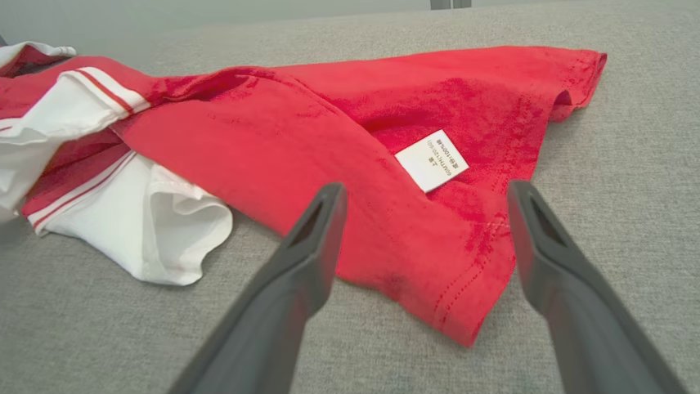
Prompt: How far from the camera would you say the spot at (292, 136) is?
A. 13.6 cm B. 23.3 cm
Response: B

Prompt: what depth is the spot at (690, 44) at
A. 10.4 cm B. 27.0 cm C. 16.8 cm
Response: B

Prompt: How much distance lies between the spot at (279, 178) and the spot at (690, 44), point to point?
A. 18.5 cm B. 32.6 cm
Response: B

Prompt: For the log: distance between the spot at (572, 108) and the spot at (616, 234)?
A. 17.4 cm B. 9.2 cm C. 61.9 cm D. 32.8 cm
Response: B

